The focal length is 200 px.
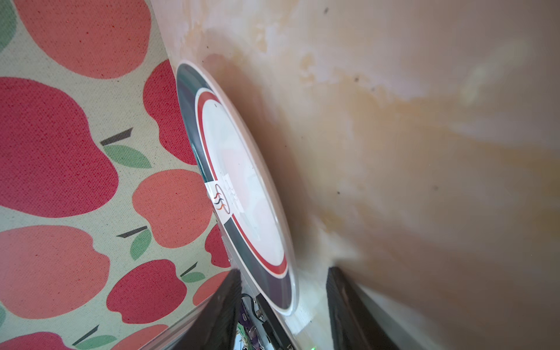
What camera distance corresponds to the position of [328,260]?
0.096m

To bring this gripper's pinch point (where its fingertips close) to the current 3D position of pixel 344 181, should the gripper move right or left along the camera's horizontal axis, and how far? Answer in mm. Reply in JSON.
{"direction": "right", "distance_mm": 22}

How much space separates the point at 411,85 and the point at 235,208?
0.623 feet

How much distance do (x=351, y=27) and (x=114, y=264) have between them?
1.687 feet

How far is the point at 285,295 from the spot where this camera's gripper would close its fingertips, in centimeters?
3.7

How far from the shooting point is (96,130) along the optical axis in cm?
28.7

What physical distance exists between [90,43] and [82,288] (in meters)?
0.389

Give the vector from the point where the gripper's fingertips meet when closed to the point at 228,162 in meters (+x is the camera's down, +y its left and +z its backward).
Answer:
(-0.054, 0.045, -0.073)

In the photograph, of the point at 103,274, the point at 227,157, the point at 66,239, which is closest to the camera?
the point at 227,157

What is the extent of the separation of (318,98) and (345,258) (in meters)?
0.063

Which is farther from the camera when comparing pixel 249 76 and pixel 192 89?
pixel 192 89

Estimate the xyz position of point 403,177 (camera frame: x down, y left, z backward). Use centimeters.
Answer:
(0.2, -3.1, -5.1)

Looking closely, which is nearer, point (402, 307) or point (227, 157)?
point (402, 307)

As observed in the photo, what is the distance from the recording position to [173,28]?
18.2 cm

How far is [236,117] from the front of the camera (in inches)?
3.20

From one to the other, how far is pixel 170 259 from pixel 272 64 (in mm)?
502

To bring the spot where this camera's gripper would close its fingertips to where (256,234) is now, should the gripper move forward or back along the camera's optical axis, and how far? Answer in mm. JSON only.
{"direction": "forward", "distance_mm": 82}

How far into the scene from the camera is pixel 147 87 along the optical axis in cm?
30.3

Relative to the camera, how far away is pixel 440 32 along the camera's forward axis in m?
0.035

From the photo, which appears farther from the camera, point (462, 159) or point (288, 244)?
point (288, 244)

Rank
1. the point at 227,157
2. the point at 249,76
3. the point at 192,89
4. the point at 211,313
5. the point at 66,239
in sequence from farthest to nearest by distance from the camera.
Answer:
1. the point at 66,239
2. the point at 227,157
3. the point at 192,89
4. the point at 249,76
5. the point at 211,313

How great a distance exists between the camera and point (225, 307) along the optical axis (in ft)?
0.236

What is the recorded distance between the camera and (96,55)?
0.259 metres

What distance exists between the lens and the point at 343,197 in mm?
72

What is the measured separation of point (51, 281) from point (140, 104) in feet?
1.021

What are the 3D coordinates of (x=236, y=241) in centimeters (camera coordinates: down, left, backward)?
(7.7, 5.1, -21.4)

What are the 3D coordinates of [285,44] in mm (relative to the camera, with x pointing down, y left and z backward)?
(-40, -1, -69)
